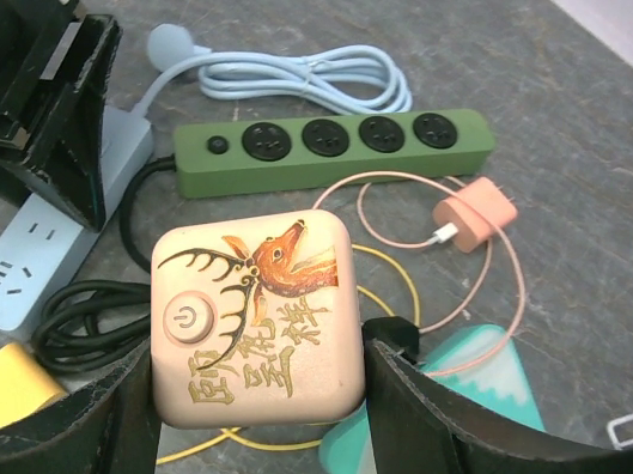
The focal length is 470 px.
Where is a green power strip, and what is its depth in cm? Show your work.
Position in the image: (231, 158)
Edges: (176, 162), (494, 141)
Span in pixels = sqrt((494 - 176)**2 + (162 - 141)**2) = 319 px
Physical span ~ 24.5 cm
Distance = focal length * physical span / span in pixels = 470 * 24.5 / 319 = 36.1 cm
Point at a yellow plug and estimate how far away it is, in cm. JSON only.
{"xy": [7, 388], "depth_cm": 25.6}
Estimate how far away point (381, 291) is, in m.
0.338
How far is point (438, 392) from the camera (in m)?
0.102
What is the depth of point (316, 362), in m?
0.114
